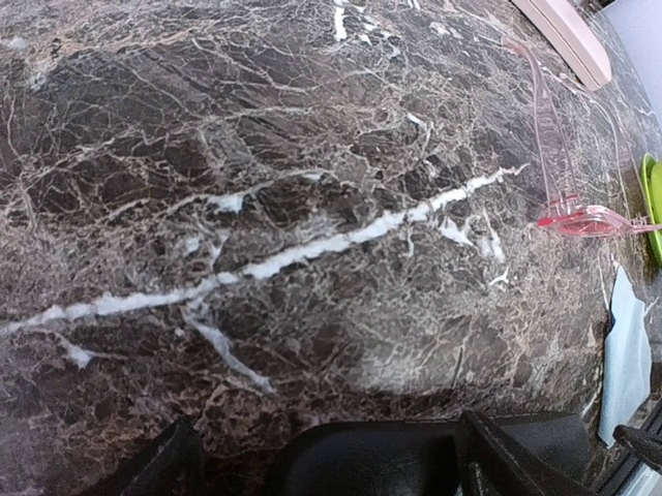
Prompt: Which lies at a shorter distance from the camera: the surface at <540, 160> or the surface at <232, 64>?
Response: surface at <232, 64>

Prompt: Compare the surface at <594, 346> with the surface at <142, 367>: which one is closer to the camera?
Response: surface at <142, 367>

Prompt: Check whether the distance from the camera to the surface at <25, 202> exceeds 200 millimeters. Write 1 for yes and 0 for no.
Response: 0

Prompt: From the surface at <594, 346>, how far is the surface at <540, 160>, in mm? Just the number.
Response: 132

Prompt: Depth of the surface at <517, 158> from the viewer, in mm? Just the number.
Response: 182

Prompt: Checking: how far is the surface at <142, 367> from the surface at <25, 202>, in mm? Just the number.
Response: 68

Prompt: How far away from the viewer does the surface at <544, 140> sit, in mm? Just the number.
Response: 201

